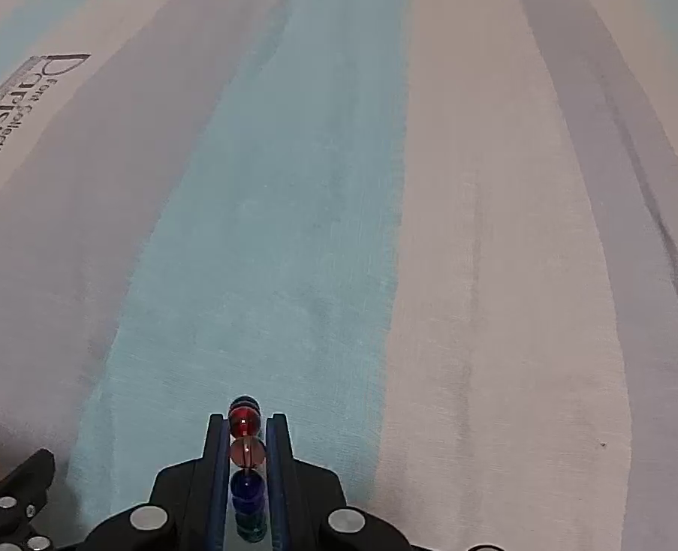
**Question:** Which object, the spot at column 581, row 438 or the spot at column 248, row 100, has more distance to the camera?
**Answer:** The spot at column 248, row 100

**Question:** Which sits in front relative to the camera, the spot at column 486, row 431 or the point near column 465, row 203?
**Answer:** The spot at column 486, row 431

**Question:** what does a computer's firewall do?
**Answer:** filters network traffic to block unwanted connections

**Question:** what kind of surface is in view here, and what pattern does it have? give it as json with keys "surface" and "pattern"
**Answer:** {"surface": "fabric", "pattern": "wide stripes"}

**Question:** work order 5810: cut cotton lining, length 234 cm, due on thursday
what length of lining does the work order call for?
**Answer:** the work order calls for 234 cm of lining.

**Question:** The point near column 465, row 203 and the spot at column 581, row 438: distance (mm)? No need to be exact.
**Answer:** ~160mm

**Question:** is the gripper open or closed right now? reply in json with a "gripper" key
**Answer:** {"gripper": "nearly closed, with a narrow gap between the fingers"}

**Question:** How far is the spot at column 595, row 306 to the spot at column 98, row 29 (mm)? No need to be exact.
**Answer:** ~556mm

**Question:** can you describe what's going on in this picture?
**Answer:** a black gripper at the bottom of the frame has a short row of shiny, see-through beads or balls between its fingers, in red, pinkish, blue and green. behind it is a striped cloth in light blue, greyish purple and pale pink, with some printed lettering near the top left. nothing else is lying on the cloth.

